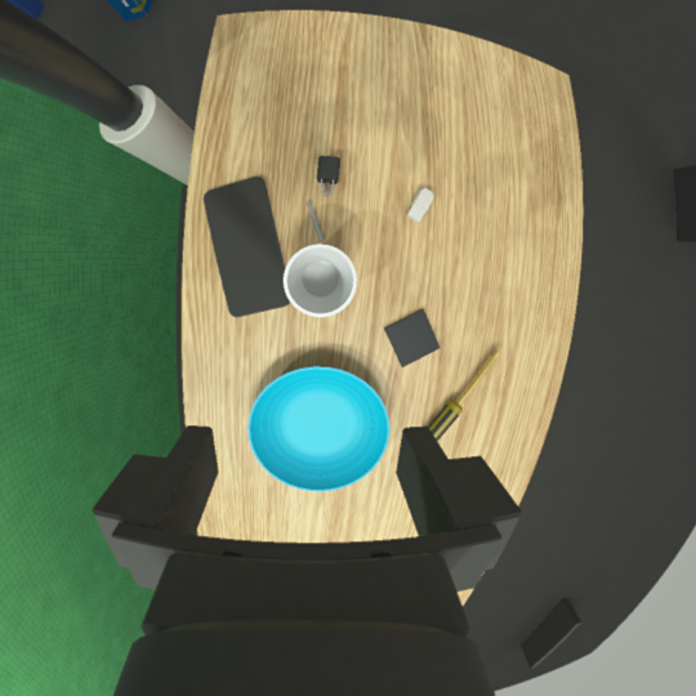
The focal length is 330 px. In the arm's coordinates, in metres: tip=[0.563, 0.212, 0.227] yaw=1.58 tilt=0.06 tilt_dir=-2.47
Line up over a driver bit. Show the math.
Driver bit: at (315, 221)
Spot straight below the gripper: (317, 329)
Offset right in the image ≈ -0.002 m
Offset up in the image ≈ 0.126 m
Image right, in the arm's axes = (cos(yaw), sin(yaw)) = (cos(1.58), sin(1.58)) = (-0.009, 1.000)
Image up, in the arm's axes = (-sin(yaw), cos(yaw)) = (-1.000, -0.009)
Move = offset right × image right + offset up × image up = -0.002 × (-0.009, 1.000) + 0.126 × (-1.000, -0.009) = (-0.126, -0.003) m
Goal = tip + move = (0.563, 0.212) + (-0.126, -0.003) = (0.437, 0.209) m
Length of the move = √((-0.126)² + (-0.003)²) = 0.126 m
Already lined up (within 0.02 m)? 0.126 ≥ 0.02, so no
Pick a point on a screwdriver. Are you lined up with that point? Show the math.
Screwdriver: at (454, 406)
Spot straight below the gripper: (317, 329)
Offset right in the image ≈ 0.173 m
Offset up in the image ≈ -0.091 m
Image right, in the arm's axes = (cos(yaw), sin(yaw)) = (cos(1.58), sin(1.58)) = (-0.009, 1.000)
Image up, in the arm's axes = (-sin(yaw), cos(yaw)) = (-1.000, -0.009)
Move = offset right × image right + offset up × image up = 0.173 × (-0.009, 1.000) + (-0.091) × (-1.000, -0.009) = (0.089, 0.174) m
Goal = tip + move = (0.563, 0.212) + (0.089, 0.174) = (0.652, 0.386) m
Length of the move = √(0.089² + 0.174²) = 0.195 m
Lined up (within 0.02 m)? 0.195 ≥ 0.02, so no
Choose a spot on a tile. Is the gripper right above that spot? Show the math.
Tile: at (411, 338)
Spot straight below the gripper: (317, 329)
Offset right in the image ≈ 0.113 m
Offset up in the image ≈ -0.008 m
Image right, in the arm's axes = (cos(yaw), sin(yaw)) = (cos(1.58), sin(1.58)) = (-0.009, 1.000)
Image up, in the arm's axes = (-sin(yaw), cos(yaw)) = (-1.000, -0.009)
Move = offset right × image right + offset up × image up = 0.113 × (-0.009, 1.000) + (-0.008) × (-1.000, -0.009) = (0.007, 0.113) m
Goal = tip + move = (0.563, 0.212) + (0.007, 0.113) = (0.570, 0.325) m
Length of the move = √(0.007² + 0.113²) = 0.113 m
Lined up (within 0.02 m)? 0.113 ≥ 0.02, so no
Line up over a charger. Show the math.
Charger: at (328, 172)
Spot straight below the gripper: (317, 329)
Offset right in the image ≈ 0.013 m
Offset up in the image ≈ 0.178 m
Image right, in the arm's axes = (cos(yaw), sin(yaw)) = (cos(1.58), sin(1.58)) = (-0.009, 1.000)
Image up, in the arm's axes = (-sin(yaw), cos(yaw)) = (-1.000, -0.009)
Move = offset right × image right + offset up × image up = 0.013 × (-0.009, 1.000) + 0.178 × (-1.000, -0.009) = (-0.178, 0.011) m
Goal = tip + move = (0.563, 0.212) + (-0.178, 0.011) = (0.385, 0.223) m
Length of the move = √((-0.178)² + 0.011²) = 0.178 m
Already lined up (within 0.02 m)? 0.178 ≥ 0.02, so no
